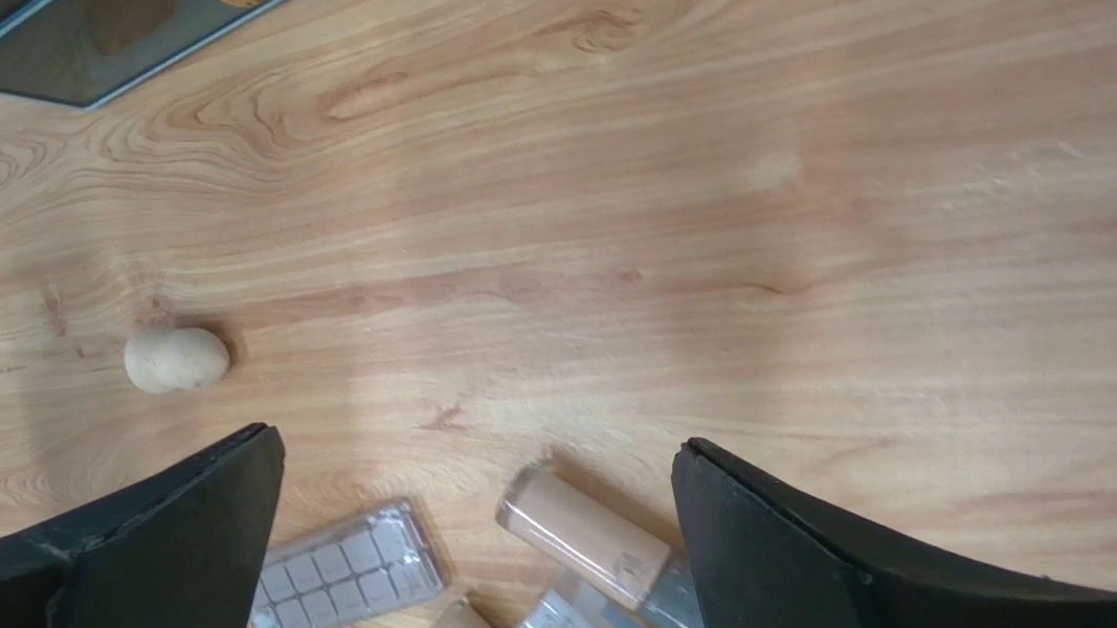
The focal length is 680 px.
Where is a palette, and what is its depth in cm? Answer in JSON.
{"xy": [342, 572], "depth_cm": 35.5}
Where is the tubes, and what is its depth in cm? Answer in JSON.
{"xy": [588, 538], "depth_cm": 27.9}
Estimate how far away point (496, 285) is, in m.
0.307
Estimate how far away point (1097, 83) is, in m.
0.214
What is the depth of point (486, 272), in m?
0.308
